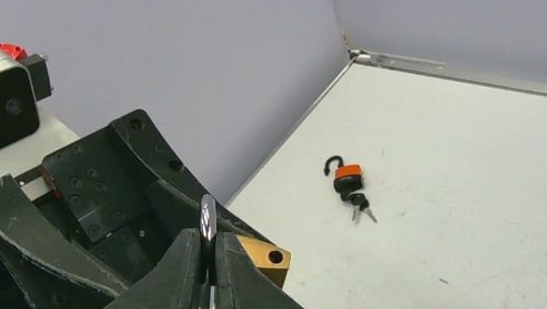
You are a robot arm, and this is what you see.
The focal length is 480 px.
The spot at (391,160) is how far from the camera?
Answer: In camera coordinates, the spot at (391,160) has a depth of 81.2 centimetres.
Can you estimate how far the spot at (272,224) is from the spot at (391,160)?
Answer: The spot at (391,160) and the spot at (272,224) are 22.1 centimetres apart.
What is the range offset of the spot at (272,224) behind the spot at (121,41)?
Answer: The extra depth of the spot at (272,224) over the spot at (121,41) is 11.8 centimetres.
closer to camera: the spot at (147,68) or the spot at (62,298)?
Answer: Between the spot at (147,68) and the spot at (62,298), the one closer to the camera is the spot at (62,298).
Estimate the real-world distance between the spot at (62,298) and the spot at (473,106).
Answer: Measured in 3D, the distance from the spot at (62,298) to the spot at (473,106) is 77.0 centimetres.
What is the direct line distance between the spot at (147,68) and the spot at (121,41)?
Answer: A string stretched from the spot at (147,68) to the spot at (121,41) would measure 6.1 centimetres.
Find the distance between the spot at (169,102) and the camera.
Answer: Seen from the camera, the spot at (169,102) lies at a depth of 78.1 centimetres.
